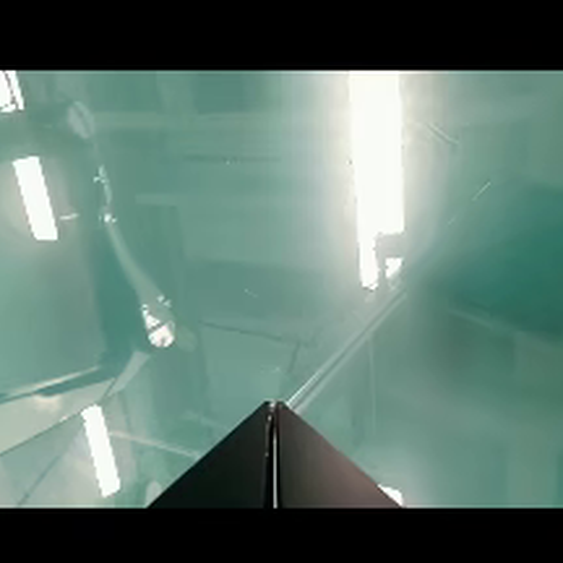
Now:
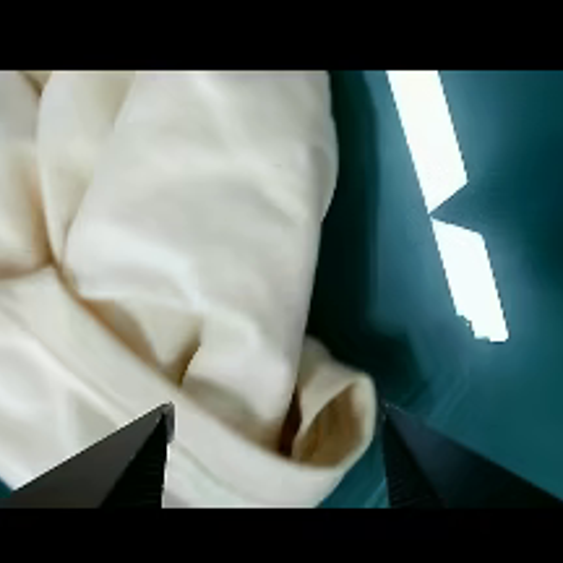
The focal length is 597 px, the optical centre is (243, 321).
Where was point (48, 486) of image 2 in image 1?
on the gripper
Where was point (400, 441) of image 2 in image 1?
on the gripper
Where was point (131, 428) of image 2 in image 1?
on the gripper
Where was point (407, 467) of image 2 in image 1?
on the gripper
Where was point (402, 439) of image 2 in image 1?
on the gripper
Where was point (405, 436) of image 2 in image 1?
on the gripper
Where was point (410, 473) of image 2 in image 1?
on the gripper
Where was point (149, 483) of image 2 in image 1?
on the gripper
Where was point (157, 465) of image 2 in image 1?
on the gripper
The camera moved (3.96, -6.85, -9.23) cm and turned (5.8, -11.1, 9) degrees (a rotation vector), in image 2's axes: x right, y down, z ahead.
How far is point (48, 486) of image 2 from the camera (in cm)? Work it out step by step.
Match in image 1: it moves with the camera, so can't triangulate
Depth by eye ≈ 13.6 cm
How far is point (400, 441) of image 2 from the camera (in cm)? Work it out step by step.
Match in image 1: it moves with the camera, so can't triangulate
Depth by eye ≈ 16.7 cm
